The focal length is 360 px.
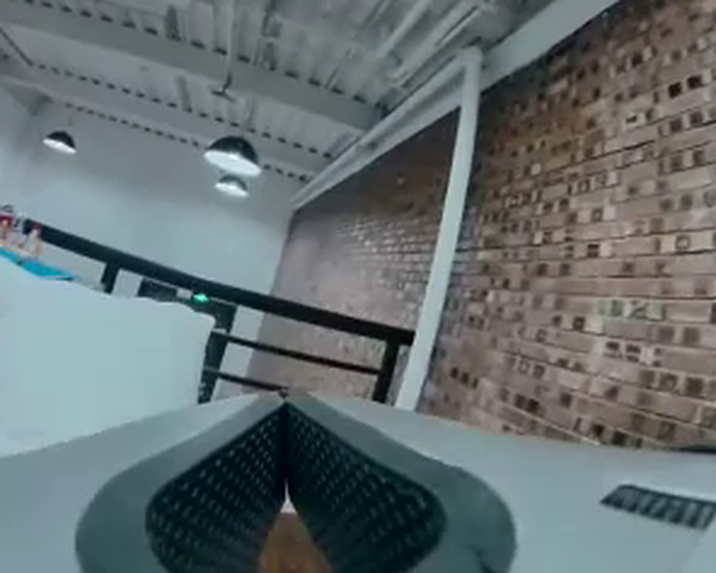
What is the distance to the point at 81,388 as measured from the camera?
419mm

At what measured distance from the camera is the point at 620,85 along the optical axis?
1108mm

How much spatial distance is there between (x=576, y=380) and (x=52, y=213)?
18.004 feet

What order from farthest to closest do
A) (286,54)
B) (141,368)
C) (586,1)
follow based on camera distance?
(286,54), (586,1), (141,368)

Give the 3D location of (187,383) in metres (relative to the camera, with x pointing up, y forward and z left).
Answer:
(-0.162, 0.542, 0.260)

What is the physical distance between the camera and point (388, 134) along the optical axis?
122.98 inches

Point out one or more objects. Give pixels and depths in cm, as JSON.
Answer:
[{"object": "cushion", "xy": [93, 363], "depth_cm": 43.9}]

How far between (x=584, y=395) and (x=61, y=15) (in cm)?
477.9

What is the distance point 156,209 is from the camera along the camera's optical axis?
421.4 centimetres

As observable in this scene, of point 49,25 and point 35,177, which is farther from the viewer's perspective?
point 35,177

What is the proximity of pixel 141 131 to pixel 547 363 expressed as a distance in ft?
16.544

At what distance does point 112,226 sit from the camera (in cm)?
404.7

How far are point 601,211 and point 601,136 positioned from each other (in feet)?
0.948

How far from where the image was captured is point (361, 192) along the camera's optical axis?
11.378ft

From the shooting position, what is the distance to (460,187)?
69.58 inches

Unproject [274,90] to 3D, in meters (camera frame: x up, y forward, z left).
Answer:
(1.861, 3.081, 0.763)

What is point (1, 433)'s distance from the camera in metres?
0.336

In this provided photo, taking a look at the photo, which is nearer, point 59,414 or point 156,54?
point 59,414
